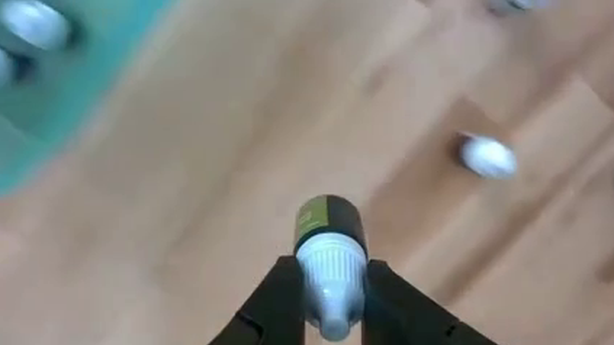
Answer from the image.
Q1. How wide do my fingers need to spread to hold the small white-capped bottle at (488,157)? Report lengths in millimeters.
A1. around 19 mm

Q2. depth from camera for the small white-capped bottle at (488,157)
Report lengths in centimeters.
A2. around 22.9 cm

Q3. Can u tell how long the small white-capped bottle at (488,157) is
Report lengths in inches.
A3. around 1.2 in

